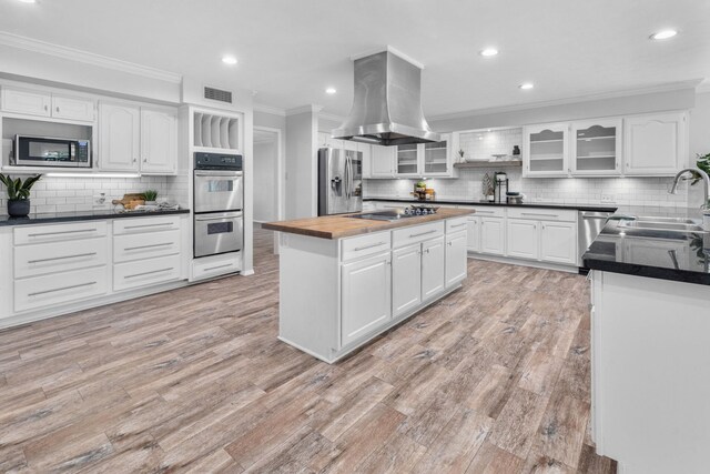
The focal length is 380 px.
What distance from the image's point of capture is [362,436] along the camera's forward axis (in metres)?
1.83

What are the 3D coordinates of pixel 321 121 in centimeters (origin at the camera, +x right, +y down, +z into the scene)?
(-59, -202, 660)

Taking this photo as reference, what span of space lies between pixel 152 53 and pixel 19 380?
2940mm

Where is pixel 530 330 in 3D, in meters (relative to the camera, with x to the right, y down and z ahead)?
(1.49, 0.79, 3.20)

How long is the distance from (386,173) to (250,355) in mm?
5338

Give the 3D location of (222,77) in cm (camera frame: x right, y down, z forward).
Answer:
(-153, -184, 436)

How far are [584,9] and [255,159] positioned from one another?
861cm

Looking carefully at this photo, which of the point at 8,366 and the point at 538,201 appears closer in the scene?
the point at 8,366

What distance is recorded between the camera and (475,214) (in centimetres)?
598

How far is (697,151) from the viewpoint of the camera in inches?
192

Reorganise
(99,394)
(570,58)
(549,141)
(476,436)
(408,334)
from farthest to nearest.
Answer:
(549,141)
(570,58)
(408,334)
(99,394)
(476,436)

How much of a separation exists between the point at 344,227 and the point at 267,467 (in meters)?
1.52

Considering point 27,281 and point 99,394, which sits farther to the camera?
point 27,281

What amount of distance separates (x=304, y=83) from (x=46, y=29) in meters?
2.49

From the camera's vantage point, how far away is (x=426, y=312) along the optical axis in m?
3.61

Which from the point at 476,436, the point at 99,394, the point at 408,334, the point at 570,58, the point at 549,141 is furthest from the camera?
the point at 549,141

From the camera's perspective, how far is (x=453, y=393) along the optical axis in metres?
2.22

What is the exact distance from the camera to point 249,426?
1909 mm

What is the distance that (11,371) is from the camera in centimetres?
246

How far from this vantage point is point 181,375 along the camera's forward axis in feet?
7.93

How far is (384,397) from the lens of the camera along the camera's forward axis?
7.14 feet

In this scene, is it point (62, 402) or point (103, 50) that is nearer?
point (62, 402)

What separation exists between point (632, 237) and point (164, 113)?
4.65 metres
